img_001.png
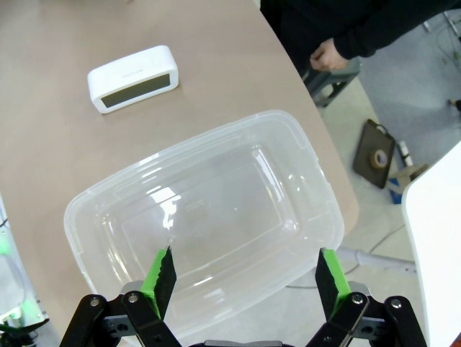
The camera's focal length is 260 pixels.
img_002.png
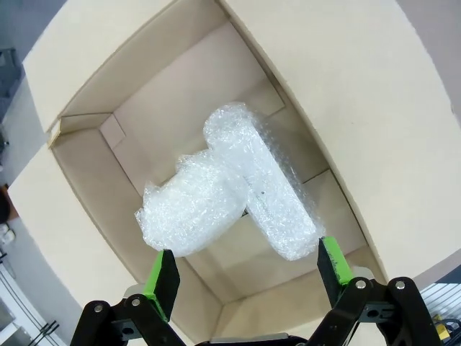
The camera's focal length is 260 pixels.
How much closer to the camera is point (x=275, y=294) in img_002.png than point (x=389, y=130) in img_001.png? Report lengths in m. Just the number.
1.25
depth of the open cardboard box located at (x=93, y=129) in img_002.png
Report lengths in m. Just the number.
0.34
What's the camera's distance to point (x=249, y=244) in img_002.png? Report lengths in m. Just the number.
0.35
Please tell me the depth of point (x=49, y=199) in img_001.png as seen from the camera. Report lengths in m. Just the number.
0.35
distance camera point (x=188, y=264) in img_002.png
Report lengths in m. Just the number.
0.38
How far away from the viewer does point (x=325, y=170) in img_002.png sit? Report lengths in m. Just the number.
0.30
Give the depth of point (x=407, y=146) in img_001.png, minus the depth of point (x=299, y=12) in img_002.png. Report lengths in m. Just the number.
1.46
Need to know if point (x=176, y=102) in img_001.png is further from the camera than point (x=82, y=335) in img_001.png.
yes
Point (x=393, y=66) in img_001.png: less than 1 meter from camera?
no
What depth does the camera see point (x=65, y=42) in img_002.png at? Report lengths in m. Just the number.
0.22
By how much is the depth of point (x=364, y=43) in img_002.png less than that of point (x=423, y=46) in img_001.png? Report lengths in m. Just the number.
1.73
